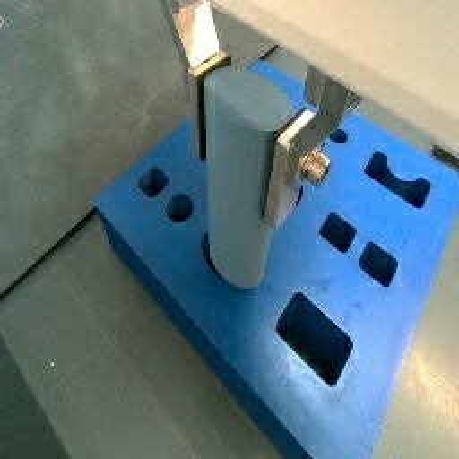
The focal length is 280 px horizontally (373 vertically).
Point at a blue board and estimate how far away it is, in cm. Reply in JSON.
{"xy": [350, 275], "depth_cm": 20.2}
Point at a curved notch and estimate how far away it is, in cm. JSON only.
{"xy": [416, 192], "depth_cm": 25.6}
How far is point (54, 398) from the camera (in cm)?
21.0
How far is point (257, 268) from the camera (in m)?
0.18
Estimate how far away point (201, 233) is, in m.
0.22
